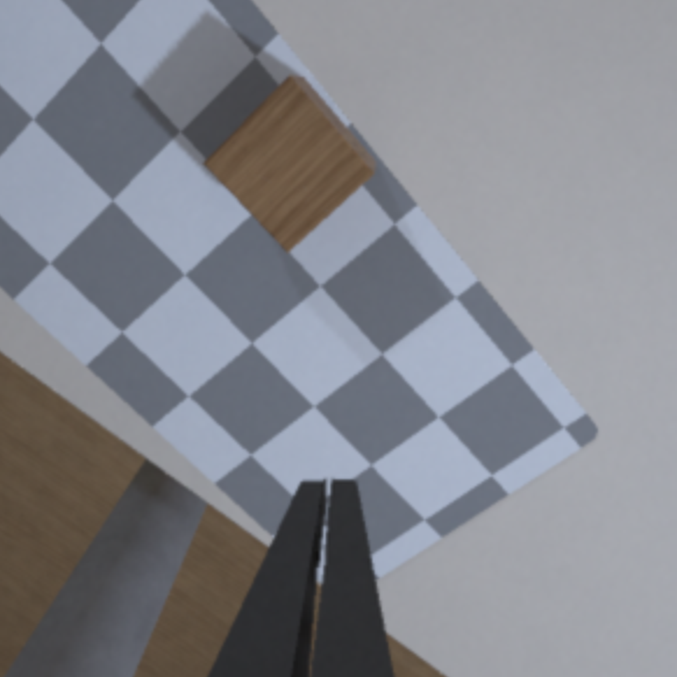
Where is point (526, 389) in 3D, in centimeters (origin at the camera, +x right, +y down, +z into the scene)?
(10.9, 3.0, 35.8)

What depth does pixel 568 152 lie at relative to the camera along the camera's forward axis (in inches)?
12.30

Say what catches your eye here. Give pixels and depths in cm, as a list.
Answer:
- cube (291, 161): 27.1 cm

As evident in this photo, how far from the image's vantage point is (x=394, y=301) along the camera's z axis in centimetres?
34.5

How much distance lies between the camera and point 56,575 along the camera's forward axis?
1554 millimetres

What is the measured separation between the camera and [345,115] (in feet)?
1.031

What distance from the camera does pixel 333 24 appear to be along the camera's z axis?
0.300 metres

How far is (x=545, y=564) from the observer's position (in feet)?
1.326

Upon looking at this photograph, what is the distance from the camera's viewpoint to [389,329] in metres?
0.351

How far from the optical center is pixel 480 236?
331 mm
